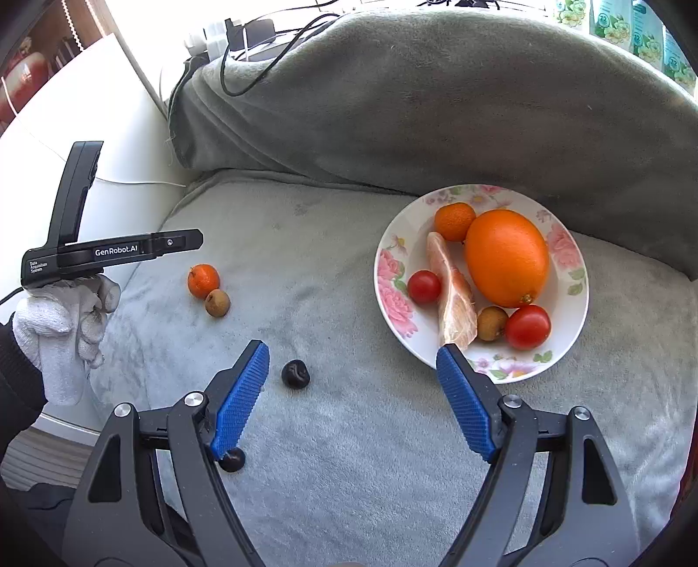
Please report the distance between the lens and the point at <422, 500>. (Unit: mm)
131 millimetres
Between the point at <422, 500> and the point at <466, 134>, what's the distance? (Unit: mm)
283 millimetres
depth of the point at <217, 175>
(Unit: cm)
40.8 centimetres
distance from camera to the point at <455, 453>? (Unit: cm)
14.6 centimetres
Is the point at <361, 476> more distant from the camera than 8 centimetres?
yes
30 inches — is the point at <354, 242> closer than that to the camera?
yes
